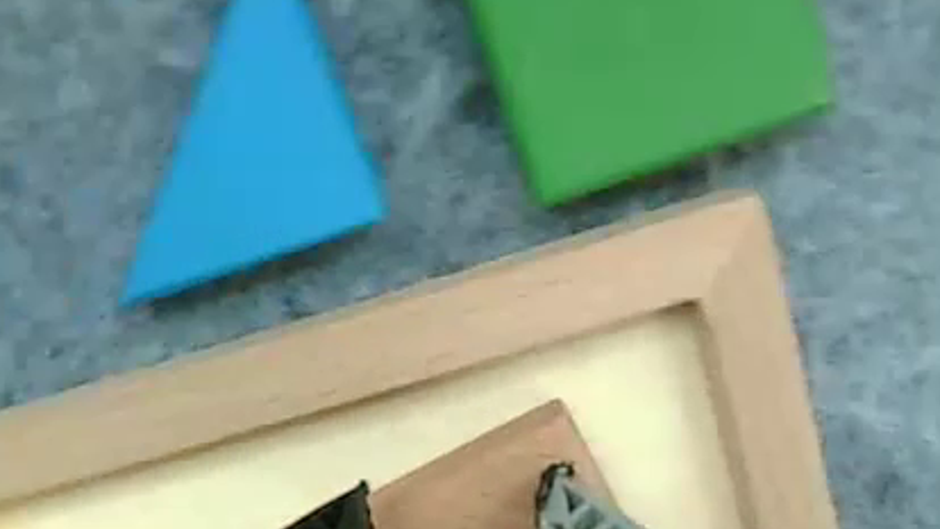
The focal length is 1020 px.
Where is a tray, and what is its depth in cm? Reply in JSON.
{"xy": [291, 364], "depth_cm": 12.3}
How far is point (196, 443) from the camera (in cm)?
12.6
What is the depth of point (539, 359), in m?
0.128
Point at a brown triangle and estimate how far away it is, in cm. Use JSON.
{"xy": [489, 521], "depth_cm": 13.2}
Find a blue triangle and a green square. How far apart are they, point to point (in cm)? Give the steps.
Blue triangle: at (257, 137), depth ~ 11.5 cm
Green square: at (634, 1), depth ~ 10.9 cm
Gap in the image plane ~ 4.3 cm
Depth gap = 11.5 - 10.9 = 0.6 cm
Distance = sqrt(gap in the image plane**2 + depth gap**2) = sqrt(4.3**2 + 0.6**2) = 4.3 cm
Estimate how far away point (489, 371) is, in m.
0.129
